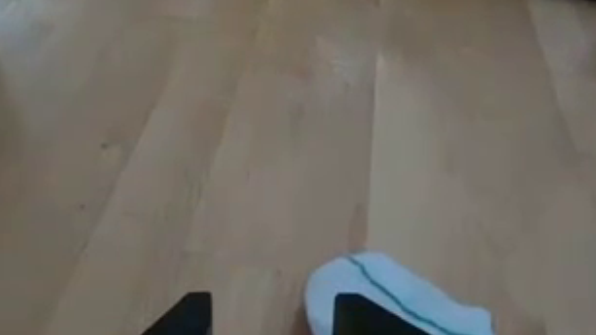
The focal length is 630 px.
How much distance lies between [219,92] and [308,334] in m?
0.178

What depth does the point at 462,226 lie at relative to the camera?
0.338 m

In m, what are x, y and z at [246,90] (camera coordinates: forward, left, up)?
(0.396, 0.033, 0.047)

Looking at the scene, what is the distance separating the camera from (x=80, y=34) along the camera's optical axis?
1.351 feet

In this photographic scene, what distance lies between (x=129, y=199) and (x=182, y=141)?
5.5cm

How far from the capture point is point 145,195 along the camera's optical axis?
0.308m

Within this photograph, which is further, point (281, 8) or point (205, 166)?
point (281, 8)

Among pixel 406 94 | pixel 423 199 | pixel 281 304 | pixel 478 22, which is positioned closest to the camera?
pixel 281 304

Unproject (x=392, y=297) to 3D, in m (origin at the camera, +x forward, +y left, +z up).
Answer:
(0.268, -0.039, -0.055)

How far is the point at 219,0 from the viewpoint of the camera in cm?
48.2

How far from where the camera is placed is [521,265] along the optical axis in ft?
1.063

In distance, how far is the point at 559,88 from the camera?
0.471 meters

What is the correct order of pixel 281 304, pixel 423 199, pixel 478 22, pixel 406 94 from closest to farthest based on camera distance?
1. pixel 281 304
2. pixel 423 199
3. pixel 406 94
4. pixel 478 22

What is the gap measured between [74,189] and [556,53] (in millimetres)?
382

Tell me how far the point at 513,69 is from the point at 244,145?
0.230 m

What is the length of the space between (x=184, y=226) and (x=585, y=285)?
0.651 ft

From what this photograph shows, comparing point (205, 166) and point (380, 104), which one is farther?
point (380, 104)

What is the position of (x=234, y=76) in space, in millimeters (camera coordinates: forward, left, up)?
(406, 41, 57)

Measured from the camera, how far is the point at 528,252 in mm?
333

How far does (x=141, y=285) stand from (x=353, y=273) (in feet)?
0.303

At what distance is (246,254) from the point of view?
0.960 ft

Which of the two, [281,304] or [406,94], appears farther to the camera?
[406,94]

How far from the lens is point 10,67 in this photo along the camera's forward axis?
368mm
